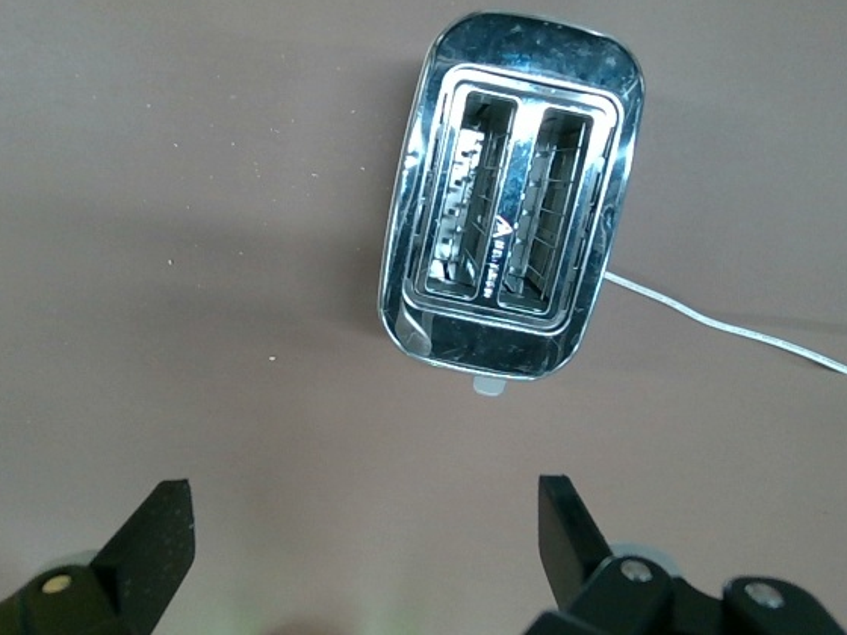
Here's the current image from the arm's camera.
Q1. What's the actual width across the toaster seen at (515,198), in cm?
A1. 15.5 cm.

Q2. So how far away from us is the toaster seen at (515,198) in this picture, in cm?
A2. 39.9 cm.

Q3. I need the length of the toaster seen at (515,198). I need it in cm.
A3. 24.2 cm.

